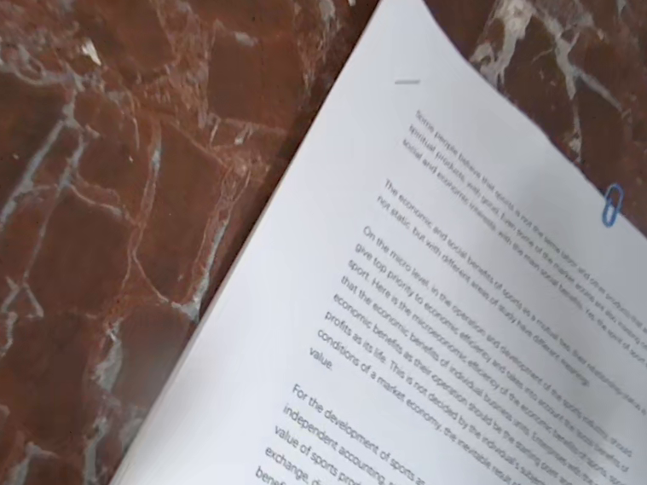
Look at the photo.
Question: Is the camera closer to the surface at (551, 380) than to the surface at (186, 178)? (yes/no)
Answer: no

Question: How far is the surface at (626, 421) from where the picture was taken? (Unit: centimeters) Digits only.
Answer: 25

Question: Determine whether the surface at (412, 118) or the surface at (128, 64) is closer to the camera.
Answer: surface at (128, 64)

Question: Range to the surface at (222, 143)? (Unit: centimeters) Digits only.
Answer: 18

